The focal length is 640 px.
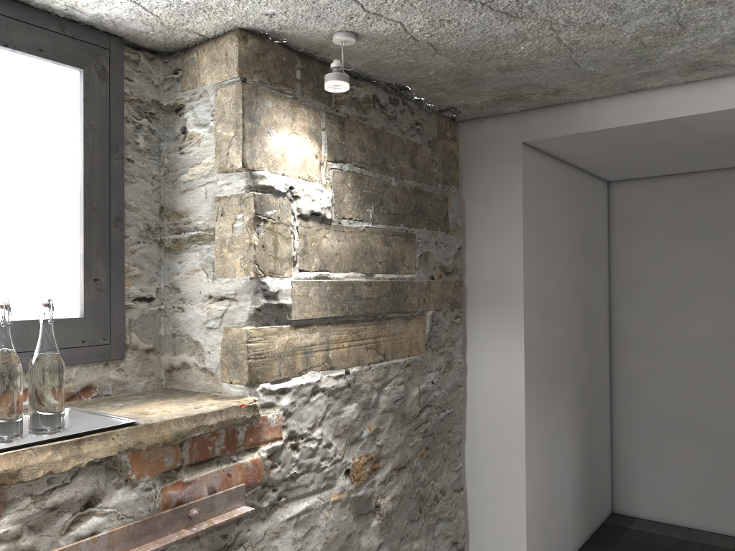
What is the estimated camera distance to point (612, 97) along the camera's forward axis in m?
2.56

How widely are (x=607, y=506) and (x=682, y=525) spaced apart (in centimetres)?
40

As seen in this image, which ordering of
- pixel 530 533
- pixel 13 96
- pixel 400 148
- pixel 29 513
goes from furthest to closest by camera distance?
pixel 530 533 → pixel 400 148 → pixel 13 96 → pixel 29 513

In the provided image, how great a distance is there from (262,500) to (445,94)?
165cm

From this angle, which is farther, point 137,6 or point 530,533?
point 530,533

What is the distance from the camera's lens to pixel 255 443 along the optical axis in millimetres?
1824

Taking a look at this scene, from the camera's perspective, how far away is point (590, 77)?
7.67ft

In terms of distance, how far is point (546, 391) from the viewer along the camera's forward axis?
2.98m

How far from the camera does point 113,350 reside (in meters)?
1.87

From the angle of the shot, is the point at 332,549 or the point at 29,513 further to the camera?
the point at 332,549

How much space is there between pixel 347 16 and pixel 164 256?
0.92 m

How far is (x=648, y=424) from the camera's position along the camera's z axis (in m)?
3.75

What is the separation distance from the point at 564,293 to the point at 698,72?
125 centimetres

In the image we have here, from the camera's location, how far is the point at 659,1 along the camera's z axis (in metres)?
1.70

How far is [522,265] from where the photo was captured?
277cm

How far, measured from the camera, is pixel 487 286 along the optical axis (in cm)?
287

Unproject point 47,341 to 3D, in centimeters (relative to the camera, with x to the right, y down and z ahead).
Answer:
(-71, 15, 141)

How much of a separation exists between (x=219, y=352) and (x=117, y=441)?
486 mm

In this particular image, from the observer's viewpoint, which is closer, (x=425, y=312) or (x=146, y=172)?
(x=146, y=172)

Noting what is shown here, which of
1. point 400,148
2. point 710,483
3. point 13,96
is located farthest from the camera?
point 710,483

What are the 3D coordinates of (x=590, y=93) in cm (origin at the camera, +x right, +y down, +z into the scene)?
(89, -72, 253)

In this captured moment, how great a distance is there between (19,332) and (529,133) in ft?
6.88

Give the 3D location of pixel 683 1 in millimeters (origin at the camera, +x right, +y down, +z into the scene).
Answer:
(845, -734, 1702)
